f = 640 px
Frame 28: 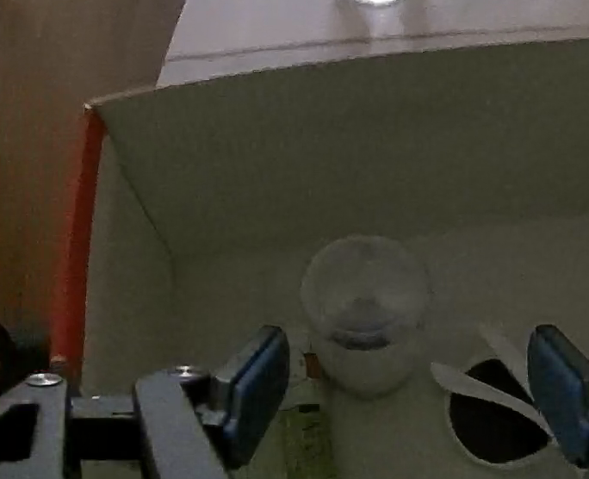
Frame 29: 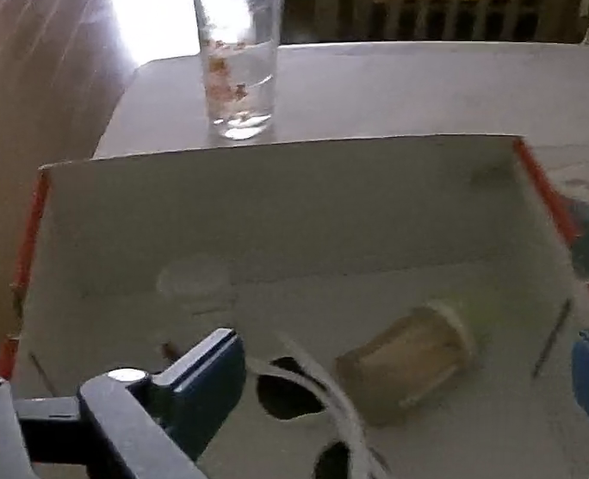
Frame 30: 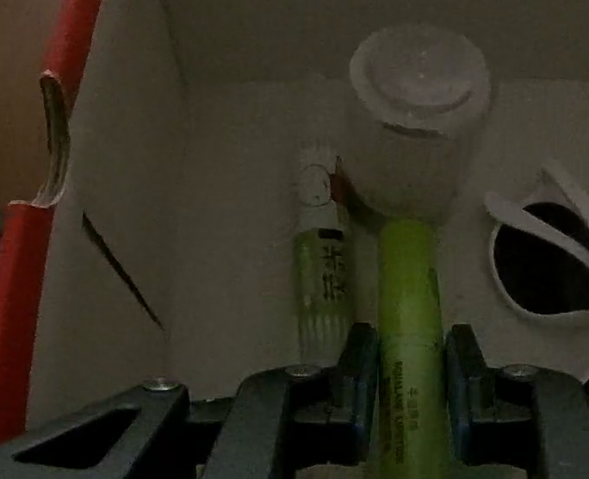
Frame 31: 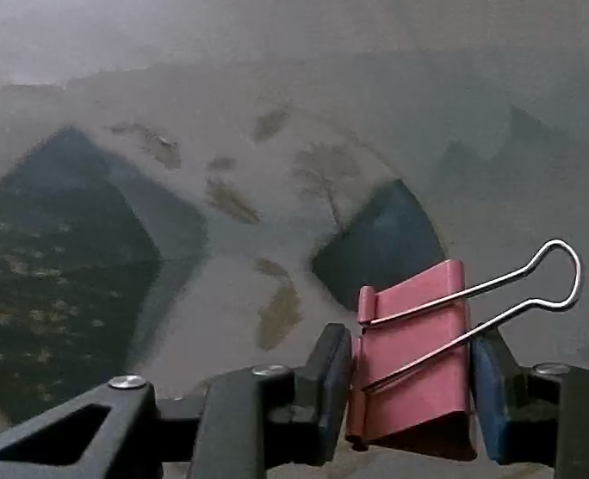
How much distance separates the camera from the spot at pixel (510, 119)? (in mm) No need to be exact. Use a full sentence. From the lens, the spot at pixel (510, 119) is about 410 mm away.
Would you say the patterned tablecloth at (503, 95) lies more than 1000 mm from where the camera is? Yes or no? no
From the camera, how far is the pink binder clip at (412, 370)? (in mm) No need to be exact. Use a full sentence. In camera coordinates, the pink binder clip at (412, 370) has a depth of 144 mm.
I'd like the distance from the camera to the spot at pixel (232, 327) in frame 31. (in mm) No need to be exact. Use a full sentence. The depth of the spot at pixel (232, 327) in frame 31 is 293 mm.
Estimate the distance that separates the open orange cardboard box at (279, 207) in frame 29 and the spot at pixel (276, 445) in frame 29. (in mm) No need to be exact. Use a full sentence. distance from the open orange cardboard box at (279, 207) in frame 29 to the spot at pixel (276, 445) in frame 29 is roughly 137 mm
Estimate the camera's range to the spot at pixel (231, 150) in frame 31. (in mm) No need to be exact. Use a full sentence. The z-distance from the camera to the spot at pixel (231, 150) in frame 31 is 362 mm.
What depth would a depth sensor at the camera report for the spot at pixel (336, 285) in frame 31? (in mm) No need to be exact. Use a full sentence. Seen from the camera, the spot at pixel (336, 285) in frame 31 lies at a depth of 314 mm.
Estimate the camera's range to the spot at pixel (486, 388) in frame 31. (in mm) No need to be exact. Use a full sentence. The z-distance from the camera to the spot at pixel (486, 388) in frame 31 is 121 mm.
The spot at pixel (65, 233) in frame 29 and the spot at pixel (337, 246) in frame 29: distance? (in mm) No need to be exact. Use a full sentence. A straight line from the spot at pixel (65, 233) in frame 29 to the spot at pixel (337, 246) in frame 29 would be 169 mm long.
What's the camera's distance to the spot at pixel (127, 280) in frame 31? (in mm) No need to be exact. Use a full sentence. The spot at pixel (127, 280) in frame 31 appears at a camera distance of 302 mm.
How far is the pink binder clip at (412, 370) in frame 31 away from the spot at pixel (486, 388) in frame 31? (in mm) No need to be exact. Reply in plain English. Straight-line distance, the pink binder clip at (412, 370) in frame 31 to the spot at pixel (486, 388) in frame 31: 25 mm.
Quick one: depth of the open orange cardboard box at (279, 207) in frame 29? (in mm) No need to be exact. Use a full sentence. The camera's distance to the open orange cardboard box at (279, 207) in frame 29 comes out to 381 mm.
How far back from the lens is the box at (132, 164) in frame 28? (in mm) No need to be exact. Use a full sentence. The picture puts the box at (132, 164) in frame 28 at a depth of 226 mm.
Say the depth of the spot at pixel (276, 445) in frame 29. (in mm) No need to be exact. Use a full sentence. The spot at pixel (276, 445) in frame 29 sits 341 mm from the camera.
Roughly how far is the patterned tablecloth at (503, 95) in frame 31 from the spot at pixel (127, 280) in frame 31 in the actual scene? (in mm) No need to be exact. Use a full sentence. distance from the patterned tablecloth at (503, 95) in frame 31 to the spot at pixel (127, 280) in frame 31 is roughly 284 mm
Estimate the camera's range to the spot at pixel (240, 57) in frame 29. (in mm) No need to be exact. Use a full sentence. The spot at pixel (240, 57) in frame 29 has a depth from the camera of 477 mm.
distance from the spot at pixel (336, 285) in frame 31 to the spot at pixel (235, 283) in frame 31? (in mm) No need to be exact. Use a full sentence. The actual distance between the spot at pixel (336, 285) in frame 31 and the spot at pixel (235, 283) in frame 31 is close to 49 mm.
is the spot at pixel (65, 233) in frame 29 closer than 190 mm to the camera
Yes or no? no
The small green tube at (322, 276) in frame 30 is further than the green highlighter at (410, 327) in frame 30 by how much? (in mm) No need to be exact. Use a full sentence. Measured from the camera, the small green tube at (322, 276) in frame 30 sits behind the green highlighter at (410, 327) in frame 30 by 43 mm.
